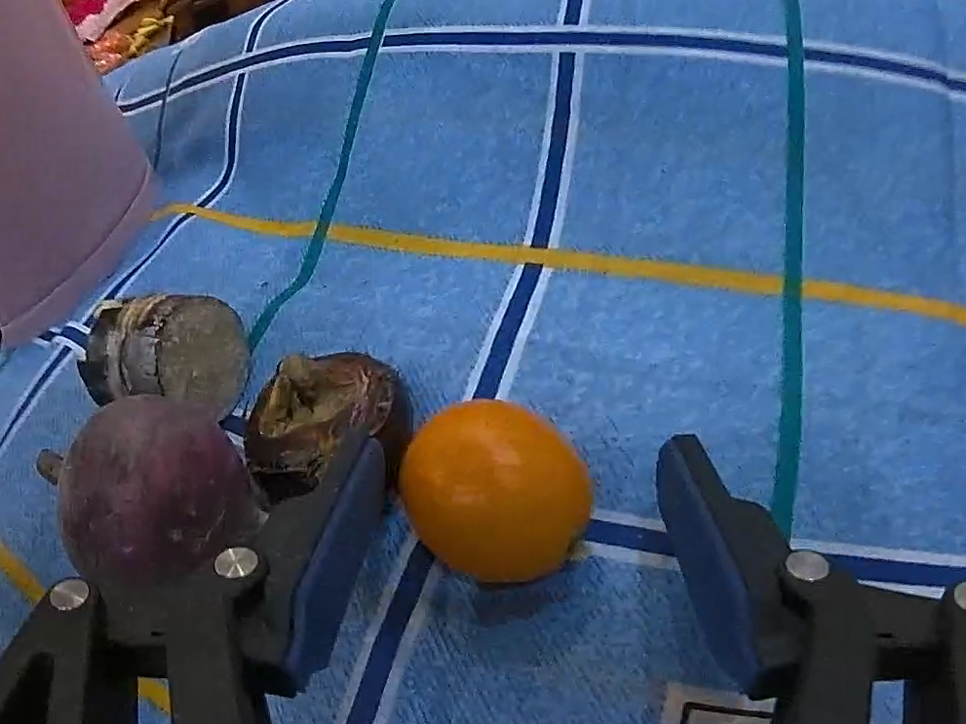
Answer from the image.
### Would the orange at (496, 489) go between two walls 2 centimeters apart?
Nope.

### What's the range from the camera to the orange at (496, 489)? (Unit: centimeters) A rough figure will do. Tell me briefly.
The orange at (496, 489) appears at a camera distance of 10 centimeters.

